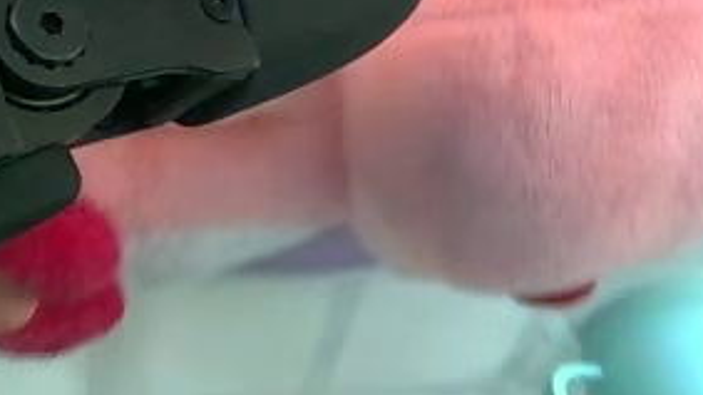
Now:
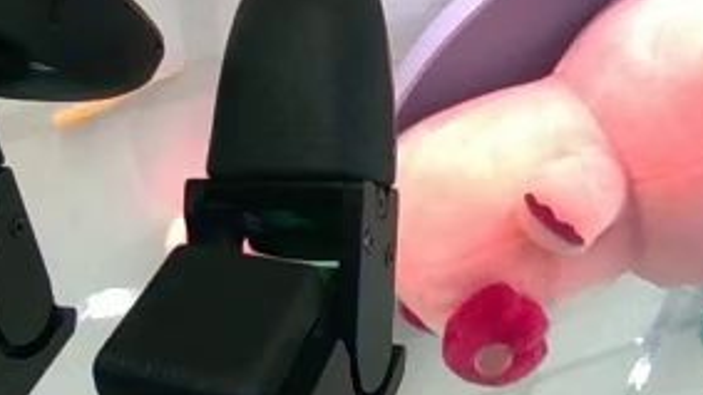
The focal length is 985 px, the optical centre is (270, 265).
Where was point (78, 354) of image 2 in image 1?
out of view
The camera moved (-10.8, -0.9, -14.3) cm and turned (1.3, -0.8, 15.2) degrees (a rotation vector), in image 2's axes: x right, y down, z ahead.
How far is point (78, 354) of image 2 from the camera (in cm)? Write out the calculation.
Same point in image 1: out of view, so can't triangulate
Estimated depth: about 39.5 cm
